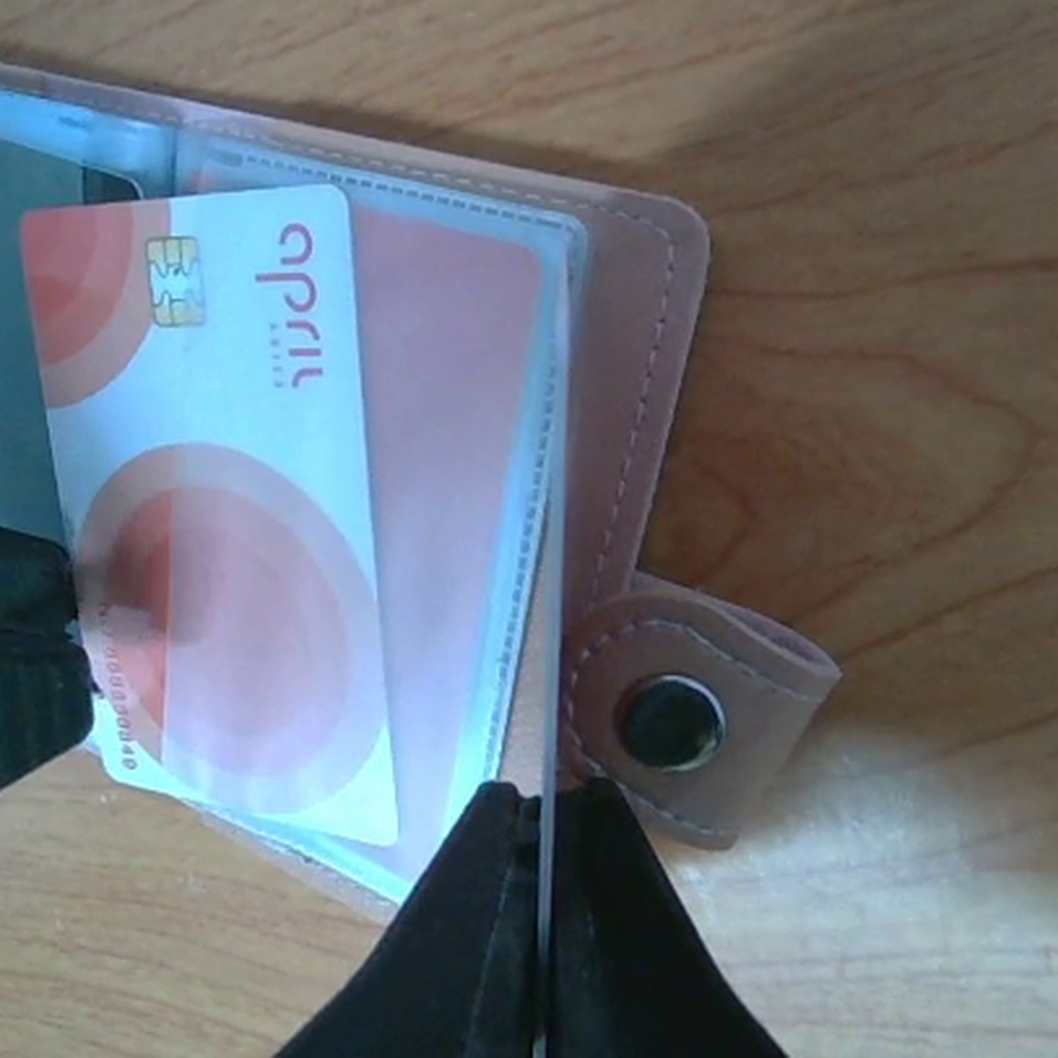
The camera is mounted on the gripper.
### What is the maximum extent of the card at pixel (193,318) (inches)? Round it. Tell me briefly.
Roughly 3 inches.

